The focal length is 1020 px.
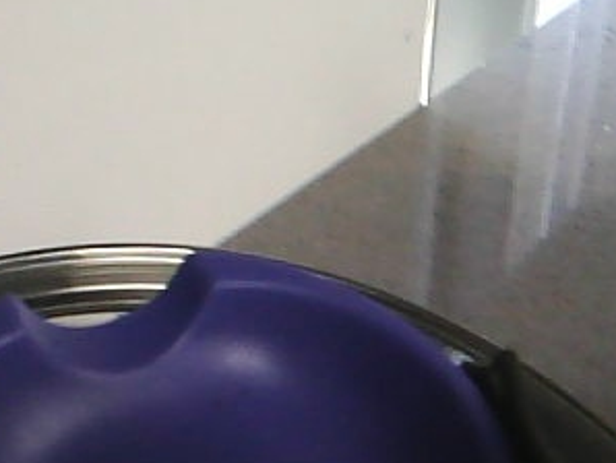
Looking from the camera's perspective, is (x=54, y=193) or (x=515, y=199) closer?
(x=54, y=193)

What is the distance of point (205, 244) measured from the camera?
0.587 metres

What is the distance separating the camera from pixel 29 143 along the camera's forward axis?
44.0 centimetres

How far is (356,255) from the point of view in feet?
1.955

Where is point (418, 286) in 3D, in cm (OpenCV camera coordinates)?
(6.0, 2.9, 57.3)

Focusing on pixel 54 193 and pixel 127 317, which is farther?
pixel 54 193

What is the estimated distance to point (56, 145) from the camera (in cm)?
45.5

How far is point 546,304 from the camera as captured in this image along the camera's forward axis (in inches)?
22.32

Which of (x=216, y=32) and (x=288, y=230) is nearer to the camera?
(x=216, y=32)

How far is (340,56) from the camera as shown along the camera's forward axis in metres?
0.649

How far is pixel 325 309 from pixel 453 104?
69.3 cm

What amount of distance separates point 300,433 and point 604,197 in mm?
606

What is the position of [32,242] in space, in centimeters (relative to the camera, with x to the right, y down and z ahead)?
(-12.7, 0.6, 46.2)

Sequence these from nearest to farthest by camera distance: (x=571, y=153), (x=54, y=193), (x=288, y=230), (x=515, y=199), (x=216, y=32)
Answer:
(x=54, y=193) < (x=216, y=32) < (x=288, y=230) < (x=515, y=199) < (x=571, y=153)

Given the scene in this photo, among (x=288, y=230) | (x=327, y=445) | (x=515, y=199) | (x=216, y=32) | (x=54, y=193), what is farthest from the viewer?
(x=515, y=199)

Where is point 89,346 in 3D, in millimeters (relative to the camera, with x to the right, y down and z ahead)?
(-21, 11, 100)

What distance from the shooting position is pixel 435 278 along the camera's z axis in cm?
58.2

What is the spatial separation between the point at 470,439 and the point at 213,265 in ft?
0.097

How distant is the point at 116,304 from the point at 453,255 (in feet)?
1.366

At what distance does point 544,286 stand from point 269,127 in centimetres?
17.8

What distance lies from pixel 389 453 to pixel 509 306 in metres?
0.478

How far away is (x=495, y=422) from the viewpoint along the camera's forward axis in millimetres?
98

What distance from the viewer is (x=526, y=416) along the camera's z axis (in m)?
0.096
